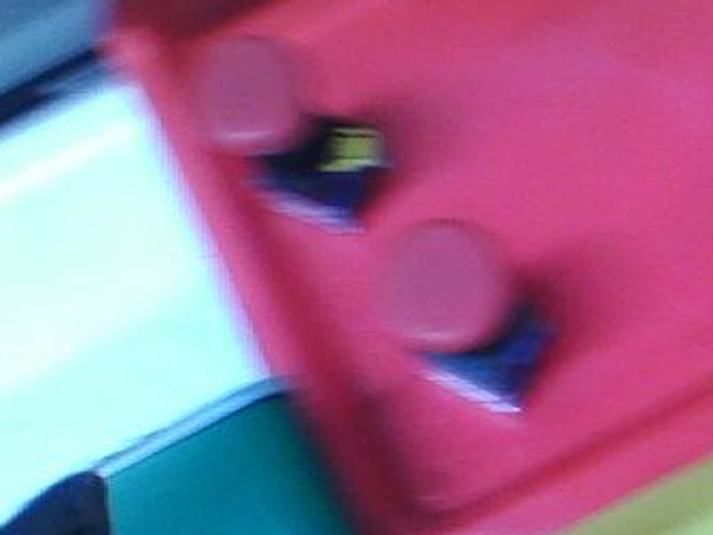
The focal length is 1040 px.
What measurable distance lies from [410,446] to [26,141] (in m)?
0.198

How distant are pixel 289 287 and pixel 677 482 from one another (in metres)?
0.144

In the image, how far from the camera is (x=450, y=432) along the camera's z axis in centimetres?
34.0

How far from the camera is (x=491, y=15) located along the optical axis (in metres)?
0.392

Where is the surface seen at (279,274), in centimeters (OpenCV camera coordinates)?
(-2.7, 0.3, 36.4)

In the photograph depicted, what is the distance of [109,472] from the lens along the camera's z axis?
288mm

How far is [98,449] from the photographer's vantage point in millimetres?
371

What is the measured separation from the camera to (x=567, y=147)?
0.366 metres

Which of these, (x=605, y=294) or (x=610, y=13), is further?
(x=610, y=13)

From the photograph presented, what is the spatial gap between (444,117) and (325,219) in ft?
0.196

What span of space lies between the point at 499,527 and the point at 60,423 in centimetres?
16.6

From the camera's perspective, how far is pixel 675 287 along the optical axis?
337 mm

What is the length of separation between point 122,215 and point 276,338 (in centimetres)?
9.8

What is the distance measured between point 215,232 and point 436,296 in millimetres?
104

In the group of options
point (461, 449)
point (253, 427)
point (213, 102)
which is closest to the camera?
point (253, 427)

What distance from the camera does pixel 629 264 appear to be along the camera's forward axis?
345mm

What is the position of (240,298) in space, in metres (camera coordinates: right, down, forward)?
(-0.037, 0.010, 0.342)

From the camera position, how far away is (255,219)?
14.79 inches

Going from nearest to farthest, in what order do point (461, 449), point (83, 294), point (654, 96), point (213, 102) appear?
point (213, 102) < point (461, 449) < point (654, 96) < point (83, 294)

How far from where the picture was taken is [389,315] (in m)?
0.278

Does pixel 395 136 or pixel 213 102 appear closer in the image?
pixel 213 102

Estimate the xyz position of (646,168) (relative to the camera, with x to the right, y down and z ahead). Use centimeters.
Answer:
(10.0, -3.4, 35.5)

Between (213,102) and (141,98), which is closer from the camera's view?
(213,102)
